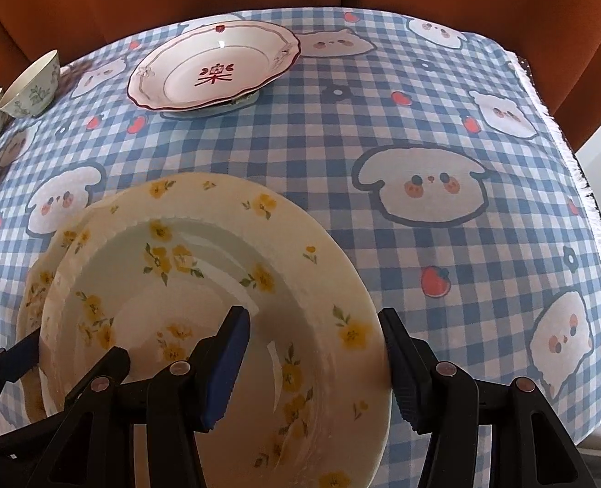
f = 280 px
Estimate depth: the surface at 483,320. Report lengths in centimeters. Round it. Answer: 16
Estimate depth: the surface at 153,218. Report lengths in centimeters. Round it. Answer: 13
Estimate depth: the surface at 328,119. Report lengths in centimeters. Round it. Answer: 23
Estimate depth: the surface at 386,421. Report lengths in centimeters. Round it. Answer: 8
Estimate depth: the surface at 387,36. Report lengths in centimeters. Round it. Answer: 30
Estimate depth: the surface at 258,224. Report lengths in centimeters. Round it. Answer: 12
